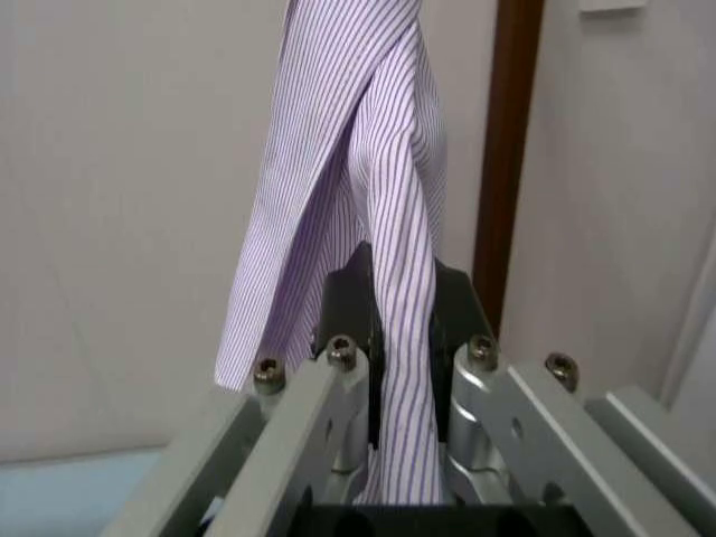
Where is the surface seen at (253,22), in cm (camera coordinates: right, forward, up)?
(-12.9, 46.3, 23.7)

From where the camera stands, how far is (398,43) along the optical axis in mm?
135

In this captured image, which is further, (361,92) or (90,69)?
(90,69)

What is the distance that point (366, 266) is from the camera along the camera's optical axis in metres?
0.124

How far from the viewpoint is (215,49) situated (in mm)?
468

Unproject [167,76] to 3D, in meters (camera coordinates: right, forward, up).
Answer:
(-0.246, 0.475, 0.191)

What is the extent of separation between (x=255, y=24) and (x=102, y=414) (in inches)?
24.45

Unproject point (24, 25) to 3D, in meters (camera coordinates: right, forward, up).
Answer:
(-0.410, 0.450, 0.228)

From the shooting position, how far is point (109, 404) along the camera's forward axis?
69.2 centimetres

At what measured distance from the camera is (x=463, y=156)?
53.7 cm

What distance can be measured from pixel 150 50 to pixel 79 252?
26.7 centimetres

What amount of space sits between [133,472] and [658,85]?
40.87 inches

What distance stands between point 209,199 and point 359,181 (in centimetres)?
46.4

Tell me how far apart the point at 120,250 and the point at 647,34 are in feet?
2.634

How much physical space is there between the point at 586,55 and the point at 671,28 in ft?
0.406

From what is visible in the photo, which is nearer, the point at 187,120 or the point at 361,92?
the point at 361,92

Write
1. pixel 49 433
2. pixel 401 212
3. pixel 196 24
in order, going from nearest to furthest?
pixel 401 212
pixel 196 24
pixel 49 433

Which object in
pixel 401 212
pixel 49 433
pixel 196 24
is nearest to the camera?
pixel 401 212

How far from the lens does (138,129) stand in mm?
498

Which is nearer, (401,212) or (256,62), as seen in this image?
(401,212)

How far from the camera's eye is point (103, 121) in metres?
0.492

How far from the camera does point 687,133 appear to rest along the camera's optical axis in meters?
0.552

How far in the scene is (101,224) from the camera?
54.4cm
